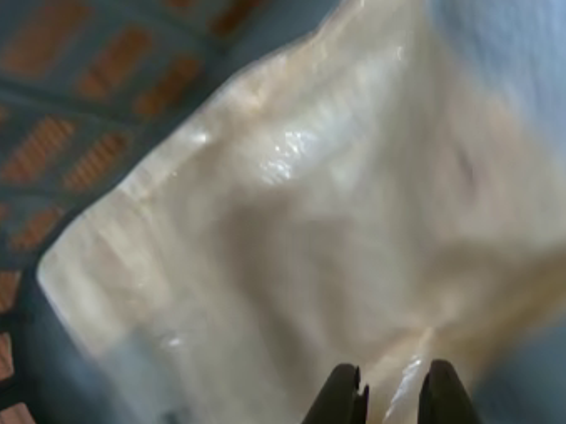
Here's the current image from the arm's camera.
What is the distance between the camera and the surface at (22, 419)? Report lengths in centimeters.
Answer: 20.6
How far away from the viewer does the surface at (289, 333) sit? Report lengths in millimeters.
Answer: 183
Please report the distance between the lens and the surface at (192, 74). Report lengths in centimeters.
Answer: 19.0
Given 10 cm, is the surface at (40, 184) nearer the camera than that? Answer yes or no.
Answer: no
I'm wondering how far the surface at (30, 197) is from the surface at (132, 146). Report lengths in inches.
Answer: 1.4
